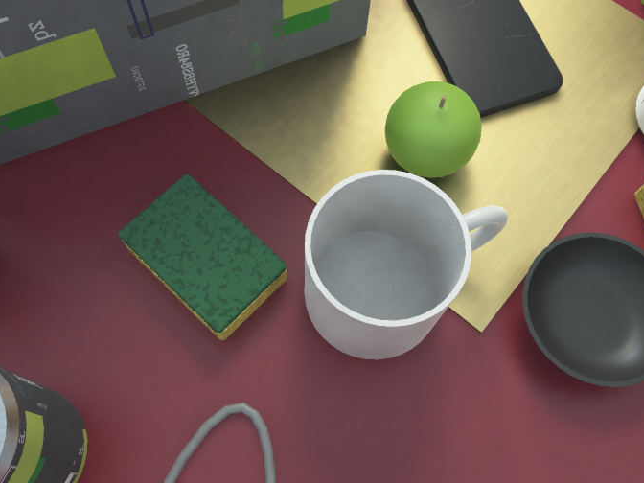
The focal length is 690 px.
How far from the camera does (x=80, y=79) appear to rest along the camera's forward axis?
1.365 ft

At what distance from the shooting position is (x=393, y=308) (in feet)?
1.402

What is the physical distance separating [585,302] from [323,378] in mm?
170

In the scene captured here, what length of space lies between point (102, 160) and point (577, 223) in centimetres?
32.0

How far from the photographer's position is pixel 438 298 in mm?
422

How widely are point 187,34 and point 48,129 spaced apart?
0.112 meters

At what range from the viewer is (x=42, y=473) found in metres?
0.334

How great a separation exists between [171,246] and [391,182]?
0.457ft

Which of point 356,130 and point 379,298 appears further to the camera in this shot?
point 356,130

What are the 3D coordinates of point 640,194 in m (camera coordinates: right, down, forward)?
(0.210, -0.031, 0.455)

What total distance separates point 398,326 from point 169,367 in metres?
0.155

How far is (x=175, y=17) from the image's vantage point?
40.3 centimetres

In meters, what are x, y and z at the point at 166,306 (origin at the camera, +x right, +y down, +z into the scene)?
(-0.097, 0.040, 0.430)

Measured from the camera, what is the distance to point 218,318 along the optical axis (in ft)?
1.315

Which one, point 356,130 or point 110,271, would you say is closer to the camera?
point 110,271

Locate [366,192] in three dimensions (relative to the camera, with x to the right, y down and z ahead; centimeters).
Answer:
(2.5, -2.8, 38.7)

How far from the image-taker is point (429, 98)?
0.421 metres

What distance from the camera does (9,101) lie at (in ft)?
1.336

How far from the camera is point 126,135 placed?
1.547ft

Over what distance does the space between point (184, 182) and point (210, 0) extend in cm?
11.0
